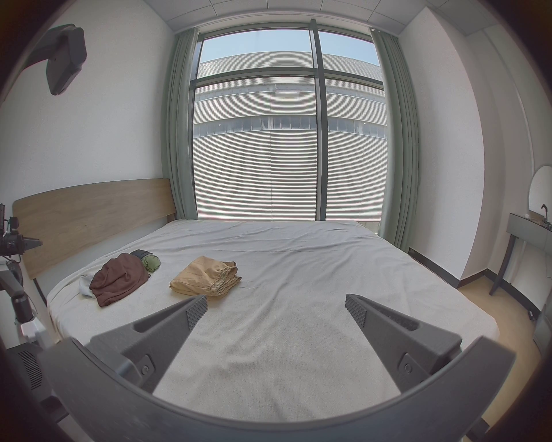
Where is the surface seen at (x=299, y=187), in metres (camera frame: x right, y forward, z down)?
(0.253, 1.552, -0.352)

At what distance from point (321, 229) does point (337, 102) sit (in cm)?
134.2

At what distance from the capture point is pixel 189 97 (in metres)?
1.258

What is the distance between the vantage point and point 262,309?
43.0 centimetres

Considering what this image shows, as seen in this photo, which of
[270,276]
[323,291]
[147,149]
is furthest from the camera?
[147,149]

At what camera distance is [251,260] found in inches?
28.74

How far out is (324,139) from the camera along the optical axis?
1.302 metres

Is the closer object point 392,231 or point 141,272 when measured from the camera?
point 141,272

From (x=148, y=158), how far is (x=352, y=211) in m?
2.181

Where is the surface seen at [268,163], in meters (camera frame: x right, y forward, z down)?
(-0.071, 1.491, -0.595)

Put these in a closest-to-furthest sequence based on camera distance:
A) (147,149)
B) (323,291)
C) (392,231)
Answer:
1. (323,291)
2. (147,149)
3. (392,231)

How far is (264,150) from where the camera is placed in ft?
4.785

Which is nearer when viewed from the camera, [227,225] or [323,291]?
[323,291]

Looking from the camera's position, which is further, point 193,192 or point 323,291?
point 193,192

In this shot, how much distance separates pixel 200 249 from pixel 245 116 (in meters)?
1.394

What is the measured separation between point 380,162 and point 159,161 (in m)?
2.394

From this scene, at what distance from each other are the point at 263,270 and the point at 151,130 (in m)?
1.745

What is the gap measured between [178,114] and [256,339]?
1906 millimetres

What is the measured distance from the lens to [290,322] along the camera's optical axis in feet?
1.246

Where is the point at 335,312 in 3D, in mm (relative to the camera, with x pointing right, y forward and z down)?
(185, 398, 283)

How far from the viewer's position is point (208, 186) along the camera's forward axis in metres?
1.536

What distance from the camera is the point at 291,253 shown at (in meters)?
0.808

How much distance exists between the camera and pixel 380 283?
50.2cm
